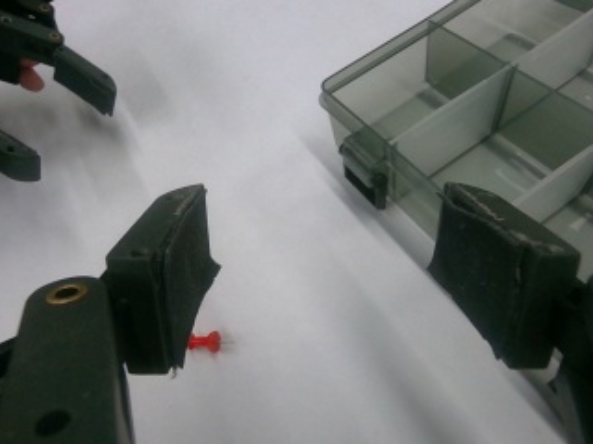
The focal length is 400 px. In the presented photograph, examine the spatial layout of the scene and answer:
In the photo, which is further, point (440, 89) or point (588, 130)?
point (440, 89)

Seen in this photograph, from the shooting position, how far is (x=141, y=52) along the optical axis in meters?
0.310

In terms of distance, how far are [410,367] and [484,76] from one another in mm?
132

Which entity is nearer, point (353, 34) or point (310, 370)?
point (310, 370)

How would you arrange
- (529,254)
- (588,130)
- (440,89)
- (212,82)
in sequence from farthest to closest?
(212,82), (440,89), (588,130), (529,254)

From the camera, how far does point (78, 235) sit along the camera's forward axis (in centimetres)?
22.7

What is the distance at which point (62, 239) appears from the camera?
22.8 cm

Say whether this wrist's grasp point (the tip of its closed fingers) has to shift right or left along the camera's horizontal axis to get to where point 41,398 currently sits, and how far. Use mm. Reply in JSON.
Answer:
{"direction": "left", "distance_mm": 40}

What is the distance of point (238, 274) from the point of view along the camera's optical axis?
0.629 feet

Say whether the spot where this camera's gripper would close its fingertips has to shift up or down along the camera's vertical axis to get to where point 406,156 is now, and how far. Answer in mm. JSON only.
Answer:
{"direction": "up", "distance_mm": 34}

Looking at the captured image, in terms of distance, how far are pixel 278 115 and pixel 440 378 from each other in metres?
0.165

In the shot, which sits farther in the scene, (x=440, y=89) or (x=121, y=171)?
(x=121, y=171)

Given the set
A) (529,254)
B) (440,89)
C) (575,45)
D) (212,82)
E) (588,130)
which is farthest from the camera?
(212,82)

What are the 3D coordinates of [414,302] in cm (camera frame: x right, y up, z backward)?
(4.9, -3.3, -16.7)

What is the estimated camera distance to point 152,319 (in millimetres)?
71

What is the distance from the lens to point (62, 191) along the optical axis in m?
0.249

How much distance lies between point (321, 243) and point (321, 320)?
0.122 ft

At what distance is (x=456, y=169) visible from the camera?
193 millimetres

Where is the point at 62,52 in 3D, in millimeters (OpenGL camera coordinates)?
(-132, 95, -224)

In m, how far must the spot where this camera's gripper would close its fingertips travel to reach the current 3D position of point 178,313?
0.048

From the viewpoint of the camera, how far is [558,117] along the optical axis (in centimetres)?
16.0

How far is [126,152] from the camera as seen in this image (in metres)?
0.253

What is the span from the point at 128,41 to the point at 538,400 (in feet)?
1.160

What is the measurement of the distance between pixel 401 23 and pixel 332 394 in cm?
22.8

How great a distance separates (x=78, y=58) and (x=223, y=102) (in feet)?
0.279

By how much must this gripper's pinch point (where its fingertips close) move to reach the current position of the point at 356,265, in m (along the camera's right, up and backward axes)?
(0.019, -0.013, -0.068)

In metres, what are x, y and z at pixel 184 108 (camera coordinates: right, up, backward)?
(-0.074, 0.075, -0.264)
